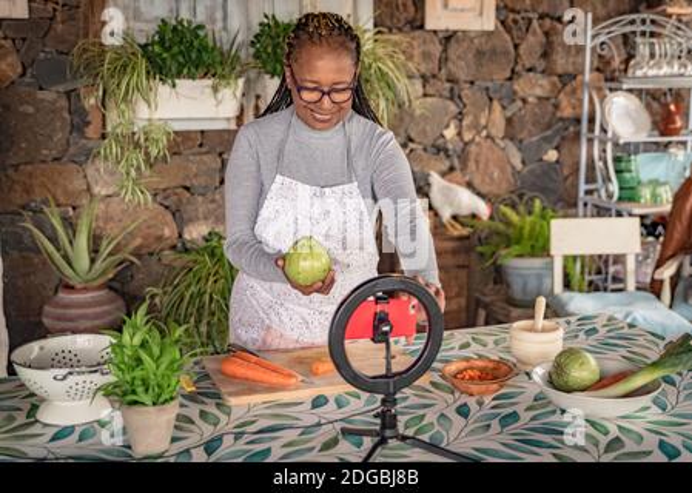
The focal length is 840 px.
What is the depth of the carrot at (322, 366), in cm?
179.6
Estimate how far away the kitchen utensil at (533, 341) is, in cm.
189.7
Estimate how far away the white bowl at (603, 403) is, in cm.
162.5
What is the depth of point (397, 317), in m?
1.84
